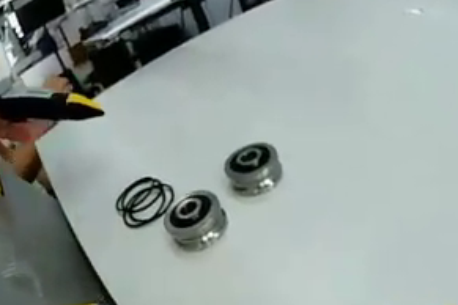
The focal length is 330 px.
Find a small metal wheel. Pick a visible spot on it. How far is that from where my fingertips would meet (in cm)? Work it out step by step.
Where the fingertips would meet: at (281, 300), depth ~ 12.5 cm
Small metal wheel: at (252, 167), depth ~ 23.6 cm
Ahead = object depth - fingertip depth = 23.6 - 12.5 = 11.1 cm
Right of the fingertips ~ -1.7 cm
Down from the fingertips ~ -4.9 cm
Straight-line distance = sqrt(ahead**2 + right**2 + down**2) = sqrt(11.1**2 + (-1.7)**2 + (-4.9)**2) = 12.3 cm
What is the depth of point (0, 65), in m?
0.254
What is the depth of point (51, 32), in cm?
306.9
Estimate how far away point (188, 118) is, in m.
0.382
